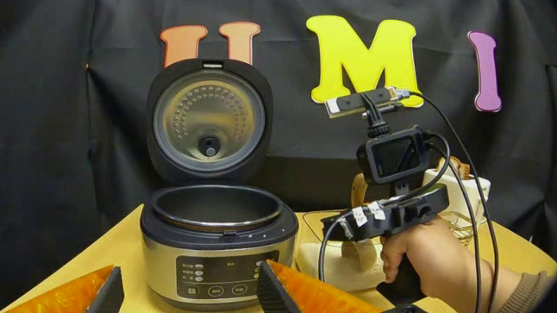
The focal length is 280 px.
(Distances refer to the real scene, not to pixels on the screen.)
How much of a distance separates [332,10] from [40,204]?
1.129 m

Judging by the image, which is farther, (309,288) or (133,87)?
(133,87)

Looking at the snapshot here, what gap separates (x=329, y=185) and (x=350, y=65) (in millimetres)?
382

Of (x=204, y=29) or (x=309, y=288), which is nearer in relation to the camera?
(x=309, y=288)

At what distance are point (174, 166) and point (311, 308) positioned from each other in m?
0.388

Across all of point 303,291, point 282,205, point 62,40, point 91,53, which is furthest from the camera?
point 91,53

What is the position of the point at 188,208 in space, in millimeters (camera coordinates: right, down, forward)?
(-129, 87, 377)

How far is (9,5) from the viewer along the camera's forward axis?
1.262 ft

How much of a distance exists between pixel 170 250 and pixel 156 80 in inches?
11.15

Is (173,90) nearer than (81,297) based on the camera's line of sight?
No

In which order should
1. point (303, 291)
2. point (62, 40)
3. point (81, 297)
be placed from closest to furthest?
1. point (81, 297)
2. point (303, 291)
3. point (62, 40)

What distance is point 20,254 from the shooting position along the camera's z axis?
518mm

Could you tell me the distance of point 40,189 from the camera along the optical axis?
0.598m

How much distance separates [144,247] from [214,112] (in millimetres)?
266

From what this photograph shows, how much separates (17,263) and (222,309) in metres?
0.797

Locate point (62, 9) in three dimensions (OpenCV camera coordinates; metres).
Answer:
(-0.673, -0.590, 0.573)

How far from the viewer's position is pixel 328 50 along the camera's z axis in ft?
2.340

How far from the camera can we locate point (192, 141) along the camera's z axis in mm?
445

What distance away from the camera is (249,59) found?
0.736m

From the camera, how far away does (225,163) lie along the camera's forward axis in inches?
18.40

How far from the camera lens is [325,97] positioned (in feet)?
2.416

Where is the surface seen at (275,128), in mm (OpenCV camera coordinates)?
(-7, -85, 750)

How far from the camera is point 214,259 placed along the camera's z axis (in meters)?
0.257
